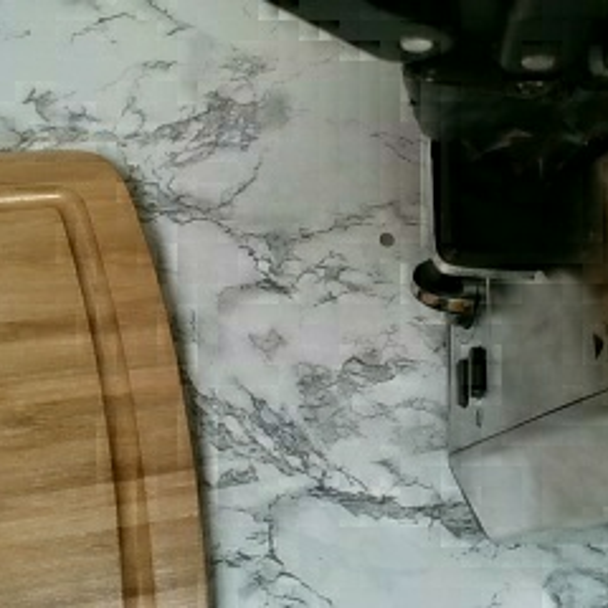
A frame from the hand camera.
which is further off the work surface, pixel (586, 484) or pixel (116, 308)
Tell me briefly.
Pixel (586, 484) is higher.
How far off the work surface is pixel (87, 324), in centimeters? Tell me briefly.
Its height is 1.9 centimetres.
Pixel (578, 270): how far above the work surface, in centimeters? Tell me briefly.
Its height is 13.5 centimetres.
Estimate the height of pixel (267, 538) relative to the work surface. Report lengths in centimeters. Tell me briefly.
Its height is 0.0 centimetres.
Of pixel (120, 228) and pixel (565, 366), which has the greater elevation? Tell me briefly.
It's pixel (565, 366).
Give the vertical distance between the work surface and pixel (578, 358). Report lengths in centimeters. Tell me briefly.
It's 13.0 centimetres up.
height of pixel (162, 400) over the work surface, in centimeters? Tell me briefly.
It's 1.8 centimetres up.
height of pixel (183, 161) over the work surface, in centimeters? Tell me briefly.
It's 0.0 centimetres up.
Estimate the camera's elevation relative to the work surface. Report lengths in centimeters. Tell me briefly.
The camera is at 28.9 centimetres.
